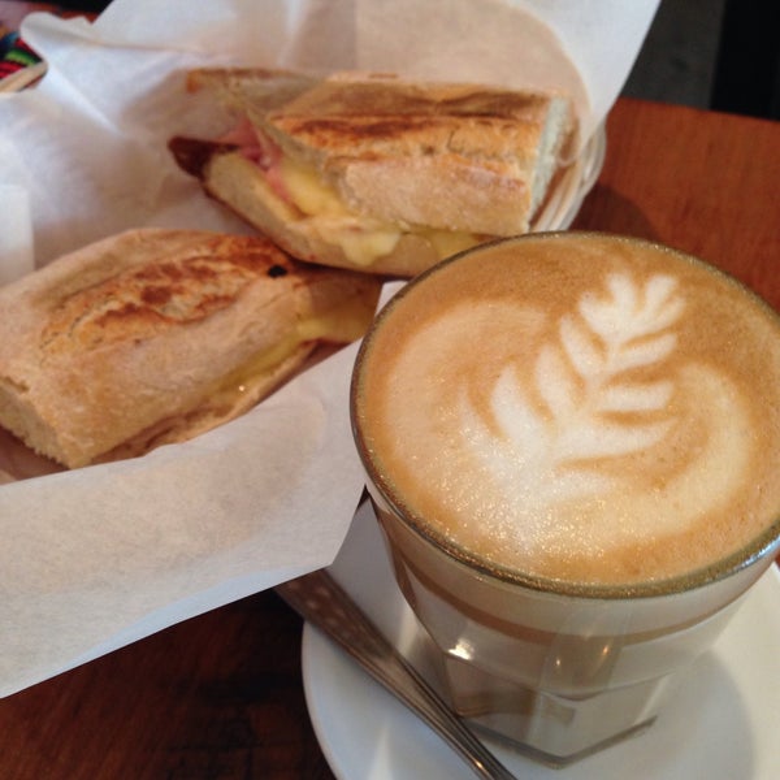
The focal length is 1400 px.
Prompt: How wide should I open the fingers to get around the sandwich half at (376,163) in cm?
Response: 6.1 centimeters

Prompt: Sanity check: how long is the sandwich half at (376,163) really in cm?
Response: 12.0 centimeters

Prompt: How far away does the sandwich half at (376,163) sit from the point where this was shot in cm?
Response: 42.8 centimeters

